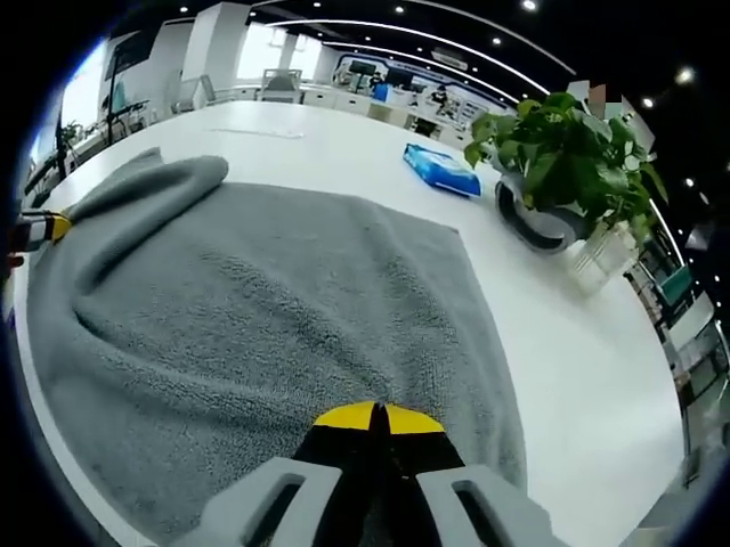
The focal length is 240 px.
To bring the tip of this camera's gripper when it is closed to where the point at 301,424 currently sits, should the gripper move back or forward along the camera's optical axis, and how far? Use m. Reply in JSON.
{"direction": "back", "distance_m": 0.030}

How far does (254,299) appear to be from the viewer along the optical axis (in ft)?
0.432

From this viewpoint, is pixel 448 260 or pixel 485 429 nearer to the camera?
pixel 485 429

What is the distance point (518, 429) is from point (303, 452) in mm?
136

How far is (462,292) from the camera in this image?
7.79 inches

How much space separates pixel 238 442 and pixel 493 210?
1.601ft

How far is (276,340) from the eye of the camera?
121 mm

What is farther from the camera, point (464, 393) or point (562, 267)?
point (562, 267)

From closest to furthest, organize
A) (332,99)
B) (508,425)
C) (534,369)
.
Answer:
(508,425) → (534,369) → (332,99)

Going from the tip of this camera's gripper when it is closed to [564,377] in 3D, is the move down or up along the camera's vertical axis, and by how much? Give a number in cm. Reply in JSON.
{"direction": "down", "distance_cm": 2.7}

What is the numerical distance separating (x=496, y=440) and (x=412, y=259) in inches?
5.80

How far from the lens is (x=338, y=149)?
391 mm

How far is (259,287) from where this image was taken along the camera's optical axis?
5.36 inches

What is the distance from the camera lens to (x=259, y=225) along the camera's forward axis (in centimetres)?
17.9

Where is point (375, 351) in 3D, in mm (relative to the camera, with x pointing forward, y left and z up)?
(133, 0, -33)

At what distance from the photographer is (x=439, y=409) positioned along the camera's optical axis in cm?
11.4

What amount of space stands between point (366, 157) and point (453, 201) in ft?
0.585

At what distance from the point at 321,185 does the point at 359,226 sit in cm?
11.4

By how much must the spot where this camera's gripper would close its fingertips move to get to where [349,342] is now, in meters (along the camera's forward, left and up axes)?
(0.004, 0.026, 0.028)

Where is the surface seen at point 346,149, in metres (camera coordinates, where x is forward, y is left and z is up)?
(0.400, 0.057, 0.275)

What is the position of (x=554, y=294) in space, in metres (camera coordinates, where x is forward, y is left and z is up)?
(0.269, -0.250, -0.002)

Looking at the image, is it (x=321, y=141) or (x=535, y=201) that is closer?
(x=535, y=201)

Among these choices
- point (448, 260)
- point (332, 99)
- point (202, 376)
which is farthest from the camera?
point (332, 99)

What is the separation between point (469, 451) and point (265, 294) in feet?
0.478

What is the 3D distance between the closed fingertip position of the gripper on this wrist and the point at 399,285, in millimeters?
75

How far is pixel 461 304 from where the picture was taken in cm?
18.3

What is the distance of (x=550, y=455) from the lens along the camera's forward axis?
0.115m
